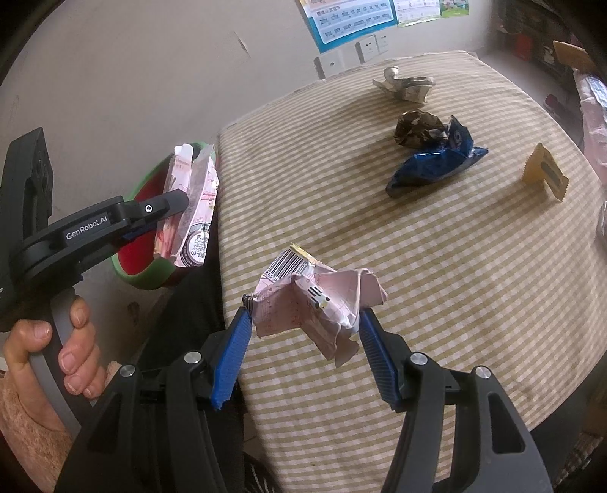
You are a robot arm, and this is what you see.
I'm trying to figure out if the spot at (385, 273) or the crumpled pink wrapper at (319, 303) is closer to the camera. Which? Answer in a sentence.
=> Of the spot at (385, 273) and the crumpled pink wrapper at (319, 303), the one in front from the camera's view is the crumpled pink wrapper at (319, 303).
Give me the depth of the desk at (455, 284). Answer in a sentence.
=> The scene depth at the desk at (455, 284) is 15.8 cm.
Looking at this photo, is the spot at (195, 143) farther from the camera than the spot at (497, 314)? True or false?
=> true
Seen from the camera, which is farther off, the spot at (214, 363) or the spot at (294, 419)? Answer in a sentence.
=> For the spot at (214, 363) versus the spot at (294, 419), the deeper object is the spot at (294, 419).
In three-dimensional space, how far apart are the desk at (455, 284) and the spot at (240, 120)? Answer in a sentence.
=> The actual distance between the desk at (455, 284) and the spot at (240, 120) is close to 38.4 cm.
